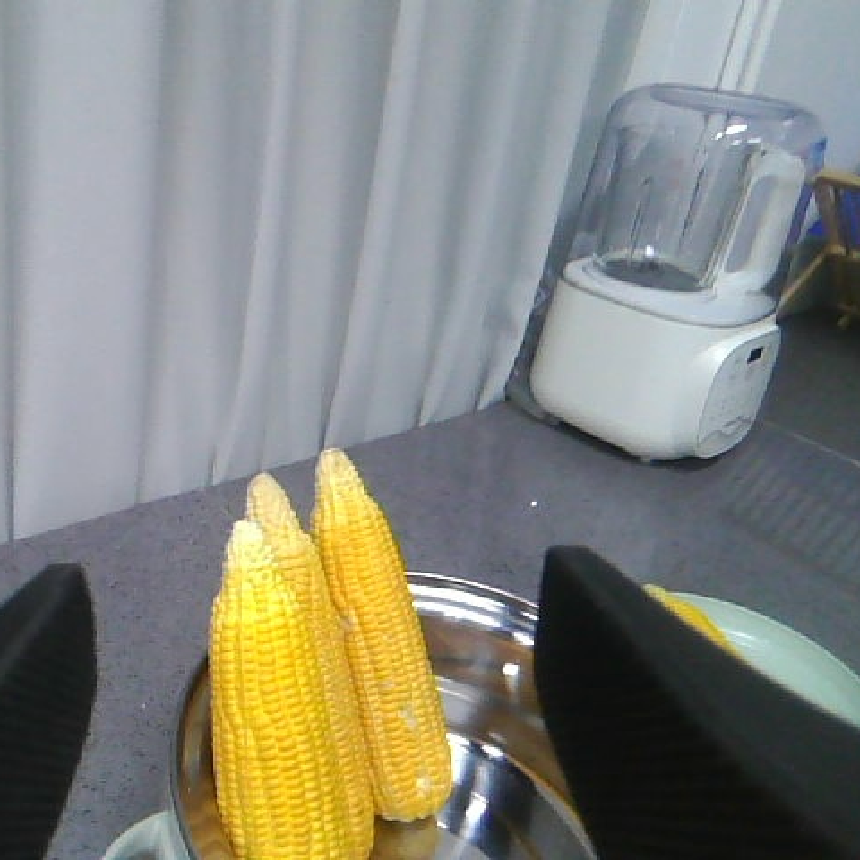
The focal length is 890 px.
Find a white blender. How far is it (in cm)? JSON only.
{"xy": [654, 357], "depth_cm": 87.2}
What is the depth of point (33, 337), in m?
0.627
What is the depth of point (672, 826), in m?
0.082
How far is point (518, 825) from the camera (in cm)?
45.1
